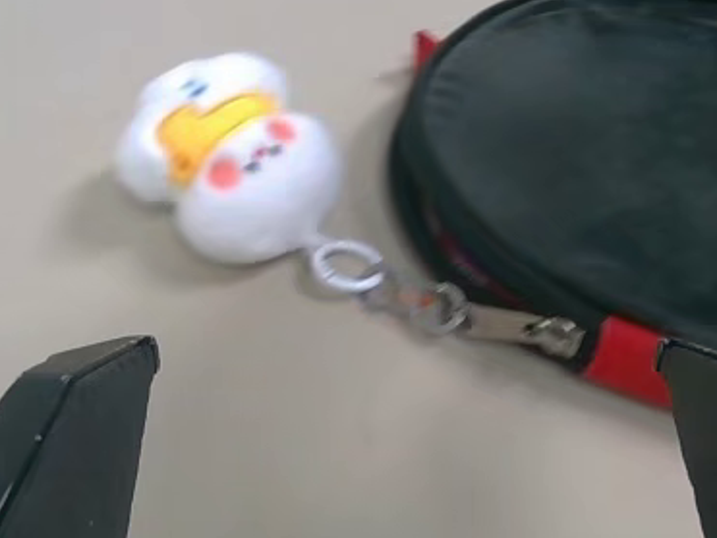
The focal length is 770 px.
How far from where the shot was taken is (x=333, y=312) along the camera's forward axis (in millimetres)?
208

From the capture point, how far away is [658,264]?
0.653 ft

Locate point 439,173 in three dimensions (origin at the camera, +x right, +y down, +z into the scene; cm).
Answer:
(2.3, -2.7, 21.9)

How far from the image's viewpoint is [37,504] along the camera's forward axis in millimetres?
65

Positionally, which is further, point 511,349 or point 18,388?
point 511,349

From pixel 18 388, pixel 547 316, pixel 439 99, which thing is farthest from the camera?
pixel 439 99

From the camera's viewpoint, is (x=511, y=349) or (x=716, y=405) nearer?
(x=716, y=405)

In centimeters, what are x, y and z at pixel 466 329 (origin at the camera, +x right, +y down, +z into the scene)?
(2.8, 1.6, 20.1)

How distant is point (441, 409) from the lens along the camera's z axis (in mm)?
187

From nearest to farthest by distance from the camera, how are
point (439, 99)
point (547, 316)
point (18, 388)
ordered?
point (18, 388), point (547, 316), point (439, 99)

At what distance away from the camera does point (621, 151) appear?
0.760 feet

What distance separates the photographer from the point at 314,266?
215 millimetres

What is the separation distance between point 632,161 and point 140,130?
0.144 meters

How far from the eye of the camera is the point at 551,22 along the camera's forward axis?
10.95 inches

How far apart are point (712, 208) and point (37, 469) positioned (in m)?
0.200

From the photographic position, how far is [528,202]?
0.213m

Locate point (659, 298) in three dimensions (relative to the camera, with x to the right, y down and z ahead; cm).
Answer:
(7.5, 0.8, 19.0)

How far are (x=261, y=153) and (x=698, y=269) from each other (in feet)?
0.389

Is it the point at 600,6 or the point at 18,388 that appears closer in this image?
the point at 18,388

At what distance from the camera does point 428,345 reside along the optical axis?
20.1cm

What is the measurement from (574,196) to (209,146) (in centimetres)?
10.2

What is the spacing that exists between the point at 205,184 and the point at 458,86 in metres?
0.092
